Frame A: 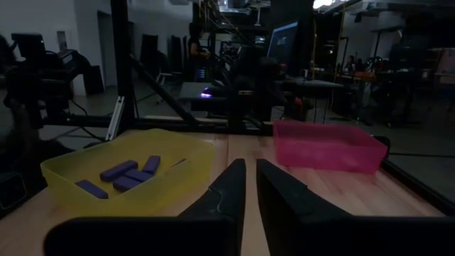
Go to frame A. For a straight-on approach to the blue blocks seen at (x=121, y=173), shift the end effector 22.8 centimeters to the left and 19.1 centimeters down.
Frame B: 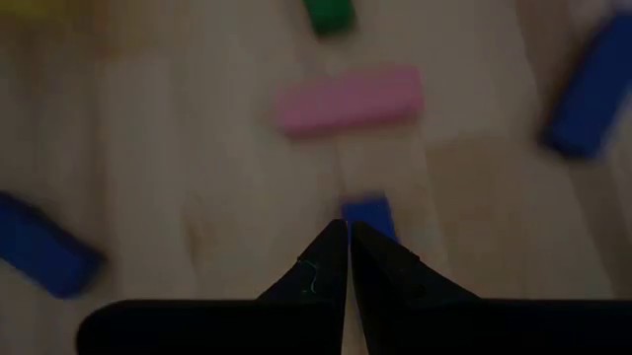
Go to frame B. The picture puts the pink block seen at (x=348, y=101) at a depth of 17.0 centimeters.
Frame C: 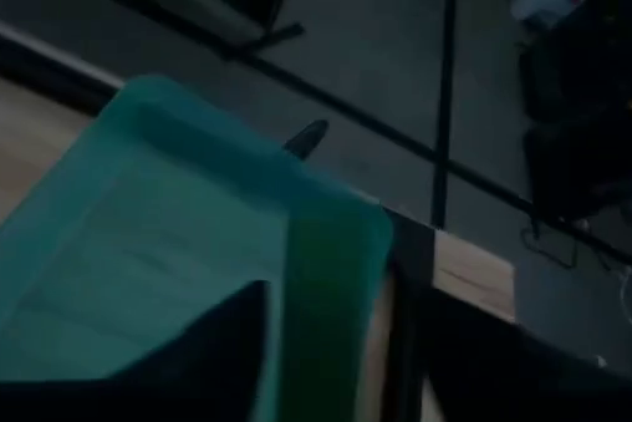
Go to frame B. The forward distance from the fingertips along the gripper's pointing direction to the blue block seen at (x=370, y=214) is 4.5 centimeters.
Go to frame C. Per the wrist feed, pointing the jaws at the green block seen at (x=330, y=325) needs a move down.
